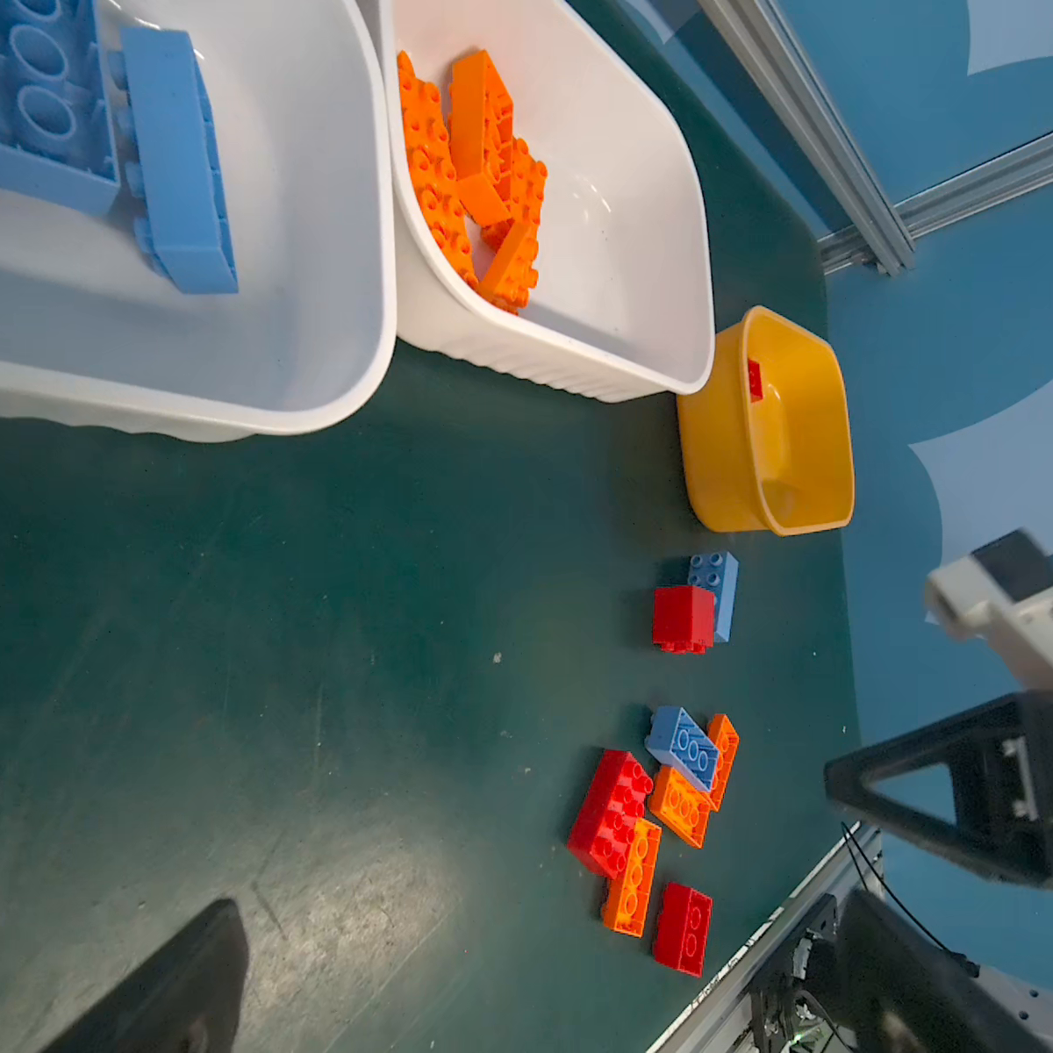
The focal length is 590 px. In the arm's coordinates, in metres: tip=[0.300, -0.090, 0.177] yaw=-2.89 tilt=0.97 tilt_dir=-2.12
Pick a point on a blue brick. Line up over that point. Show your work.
Blue brick: pixel (726, 606)
Spot straight below the gripper: (201, 762)
Offset right in the picture ≈ 0.340 m
Offset up in the picture ≈ 0.064 m
Picture right, in the arm's axes = (cos(yaw), sin(yaw)) = (cos(-2.89), sin(-2.89)) = (-0.969, -0.249)
Picture up, in the arm's axes = (-sin(yaw), cos(yaw)) = (0.249, -0.969)
Move = offset right · picture right + offset up · picture up = 0.340 · (-0.969, -0.249) + 0.064 · (0.249, -0.969) = (-0.314, -0.147) m
Target = tip + move = (0.300, -0.090) + (-0.314, -0.147) = (-0.014, -0.237) m
Distance to move = √((-0.314)² + (-0.147)²) = 0.347 m
Lined up before moving (within 0.02 m)? 0.347 ≥ 0.02, so no
